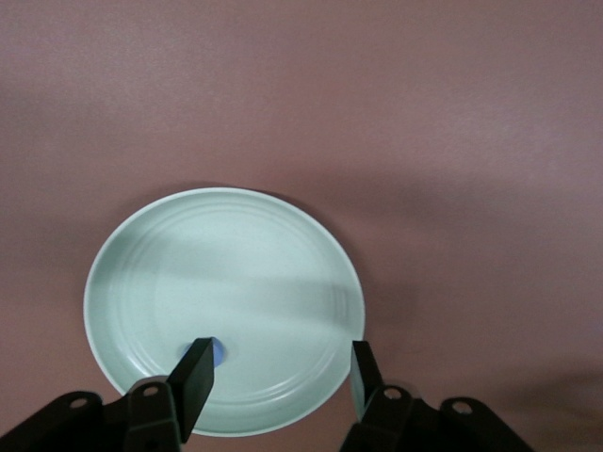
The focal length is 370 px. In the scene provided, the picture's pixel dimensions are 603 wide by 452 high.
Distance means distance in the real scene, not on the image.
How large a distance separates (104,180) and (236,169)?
0.094 m

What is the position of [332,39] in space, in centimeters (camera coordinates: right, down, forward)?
(1.8, -12.7, 24.2)

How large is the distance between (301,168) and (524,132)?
0.544 ft

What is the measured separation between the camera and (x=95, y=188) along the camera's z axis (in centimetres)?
25.8

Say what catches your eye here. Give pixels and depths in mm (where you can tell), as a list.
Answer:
- blue rounded letter [218, 351]
- green plate [236, 273]: 277 mm

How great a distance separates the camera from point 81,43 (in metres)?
0.233

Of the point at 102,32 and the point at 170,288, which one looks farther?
the point at 170,288

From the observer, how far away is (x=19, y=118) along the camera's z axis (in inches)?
9.53

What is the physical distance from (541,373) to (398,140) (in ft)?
0.822

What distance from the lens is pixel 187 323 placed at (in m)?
0.285

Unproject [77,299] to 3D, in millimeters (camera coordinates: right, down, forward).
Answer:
(-175, 54, 279)

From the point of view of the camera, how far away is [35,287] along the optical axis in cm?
27.4

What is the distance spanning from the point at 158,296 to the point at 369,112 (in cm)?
20.7

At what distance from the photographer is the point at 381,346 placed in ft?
1.008

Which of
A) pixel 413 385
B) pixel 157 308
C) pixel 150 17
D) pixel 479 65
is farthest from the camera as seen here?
pixel 413 385

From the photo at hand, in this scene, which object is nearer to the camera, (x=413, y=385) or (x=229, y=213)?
(x=229, y=213)

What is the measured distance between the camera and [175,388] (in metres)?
0.122

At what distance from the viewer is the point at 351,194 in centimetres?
27.1
